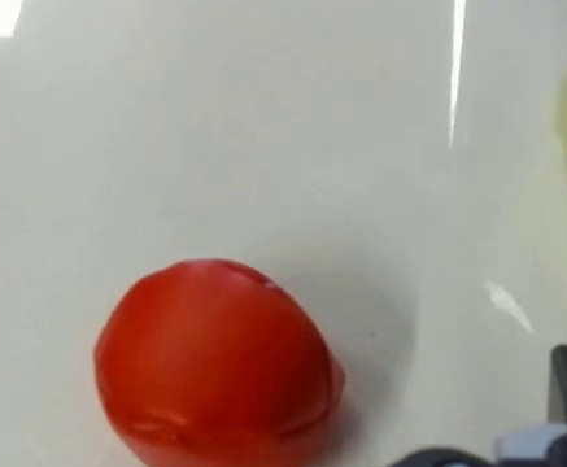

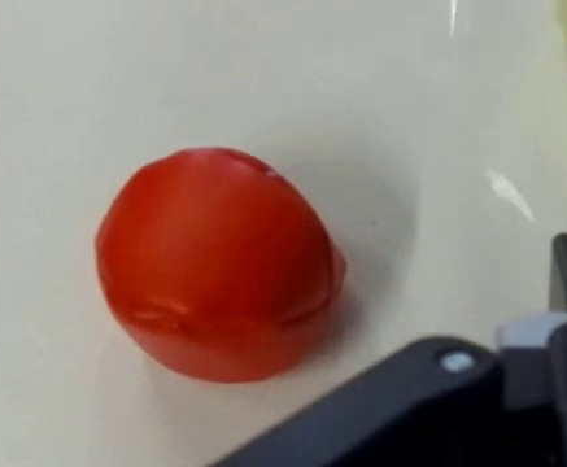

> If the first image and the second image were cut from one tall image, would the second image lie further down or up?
Down.
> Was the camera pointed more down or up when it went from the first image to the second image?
Down.
